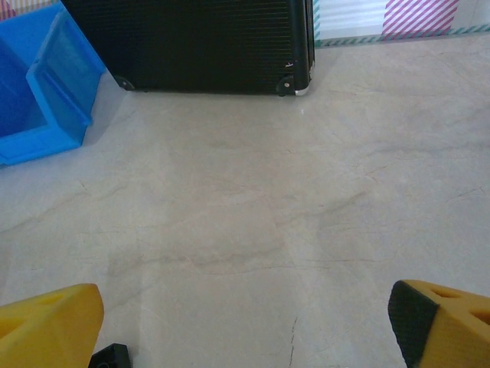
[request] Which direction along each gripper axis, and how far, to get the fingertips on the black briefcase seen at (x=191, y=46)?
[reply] 2 inches to the left, then 2 inches up, then 13 inches forward.
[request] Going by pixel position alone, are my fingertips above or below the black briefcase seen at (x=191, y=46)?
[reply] Below.
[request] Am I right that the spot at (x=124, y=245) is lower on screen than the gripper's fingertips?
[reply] No.
